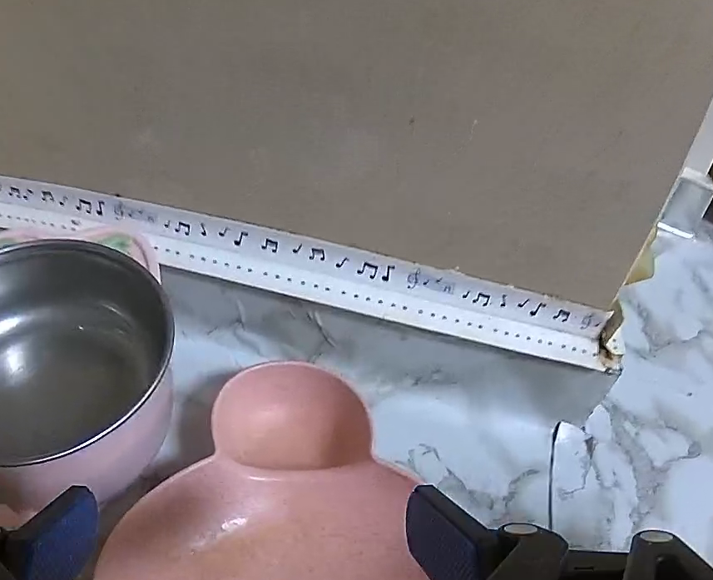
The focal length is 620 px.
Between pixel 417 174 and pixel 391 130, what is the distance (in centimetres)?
2.3

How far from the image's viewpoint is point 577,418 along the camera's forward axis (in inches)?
12.73

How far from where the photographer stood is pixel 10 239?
282 millimetres

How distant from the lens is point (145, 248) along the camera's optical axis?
0.286 metres

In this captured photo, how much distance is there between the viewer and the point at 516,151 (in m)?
0.246

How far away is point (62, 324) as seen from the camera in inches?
10.98

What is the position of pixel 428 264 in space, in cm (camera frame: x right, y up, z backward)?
(3.4, 1.2, -29.6)

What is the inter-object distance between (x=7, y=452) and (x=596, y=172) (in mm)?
284

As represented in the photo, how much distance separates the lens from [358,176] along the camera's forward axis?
0.884ft

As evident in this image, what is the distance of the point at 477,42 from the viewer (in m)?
0.218

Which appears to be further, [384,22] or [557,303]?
[557,303]

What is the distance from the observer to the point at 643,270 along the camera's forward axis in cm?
44.0

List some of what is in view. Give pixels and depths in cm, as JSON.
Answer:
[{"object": "pink ear-shaped plate", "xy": [273, 542], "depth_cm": 24.6}]

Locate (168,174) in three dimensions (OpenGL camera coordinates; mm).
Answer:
(-88, 56, -285)

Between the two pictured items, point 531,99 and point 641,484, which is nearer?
point 531,99

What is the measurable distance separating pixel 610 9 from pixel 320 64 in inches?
4.50

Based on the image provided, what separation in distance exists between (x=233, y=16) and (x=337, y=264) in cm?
12.7

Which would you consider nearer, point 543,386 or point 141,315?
point 141,315
